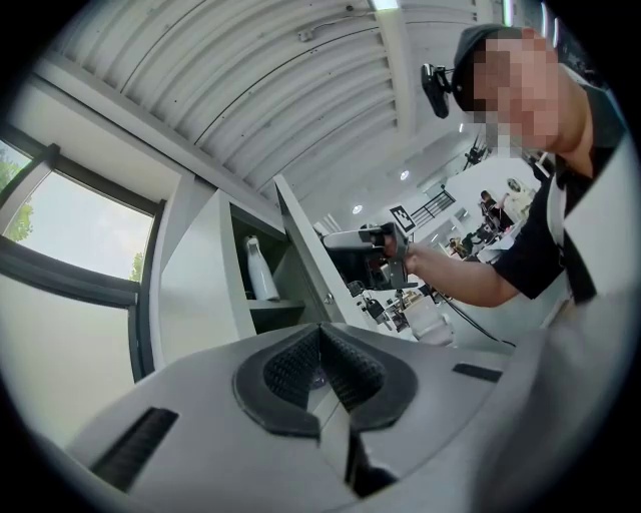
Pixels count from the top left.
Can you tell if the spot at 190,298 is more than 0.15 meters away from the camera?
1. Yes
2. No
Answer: 1
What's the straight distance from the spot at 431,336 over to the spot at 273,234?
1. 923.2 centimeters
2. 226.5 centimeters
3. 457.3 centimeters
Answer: 2
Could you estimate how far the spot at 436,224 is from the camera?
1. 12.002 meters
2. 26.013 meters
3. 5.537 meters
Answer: 3
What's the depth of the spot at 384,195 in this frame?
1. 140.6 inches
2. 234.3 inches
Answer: 2
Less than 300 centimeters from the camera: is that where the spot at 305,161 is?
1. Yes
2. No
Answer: 1
